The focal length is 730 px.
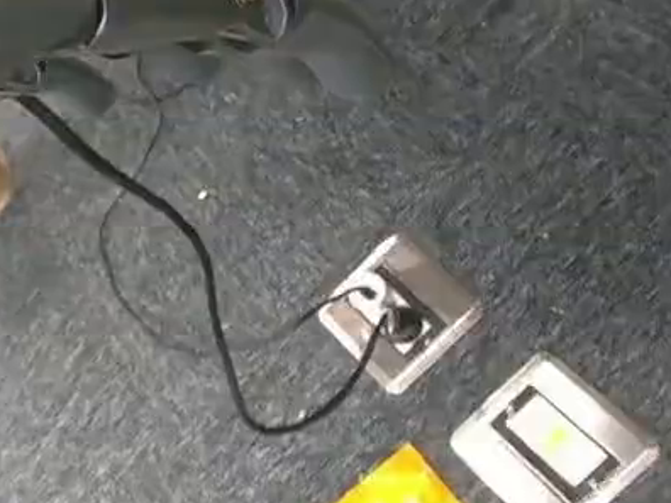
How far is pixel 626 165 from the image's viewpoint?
703 millimetres

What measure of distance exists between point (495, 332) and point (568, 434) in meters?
0.105

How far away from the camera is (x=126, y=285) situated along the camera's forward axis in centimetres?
84.2

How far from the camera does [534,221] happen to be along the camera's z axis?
0.713 meters

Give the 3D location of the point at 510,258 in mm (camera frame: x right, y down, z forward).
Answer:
(158, 7, 709)

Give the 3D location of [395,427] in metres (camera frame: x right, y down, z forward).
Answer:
(0.053, 0.165, 0.691)

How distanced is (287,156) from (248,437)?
1.025ft

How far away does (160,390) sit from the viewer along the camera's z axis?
78.3 centimetres

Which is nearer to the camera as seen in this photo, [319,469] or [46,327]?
[319,469]

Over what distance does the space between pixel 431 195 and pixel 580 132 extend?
144 mm

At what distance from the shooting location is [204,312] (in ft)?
2.613

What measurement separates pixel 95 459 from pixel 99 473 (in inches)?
0.63

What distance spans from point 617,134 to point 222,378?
0.446m

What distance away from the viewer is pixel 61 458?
79.7cm

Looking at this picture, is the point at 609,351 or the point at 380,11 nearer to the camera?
the point at 609,351

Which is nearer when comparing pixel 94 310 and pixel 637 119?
pixel 637 119

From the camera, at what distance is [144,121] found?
2.986ft

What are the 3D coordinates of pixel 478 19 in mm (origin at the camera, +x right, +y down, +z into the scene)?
(144, -240, 798)

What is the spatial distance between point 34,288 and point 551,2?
674 mm

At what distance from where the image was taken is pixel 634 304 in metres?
0.664

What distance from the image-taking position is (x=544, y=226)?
0.709 m
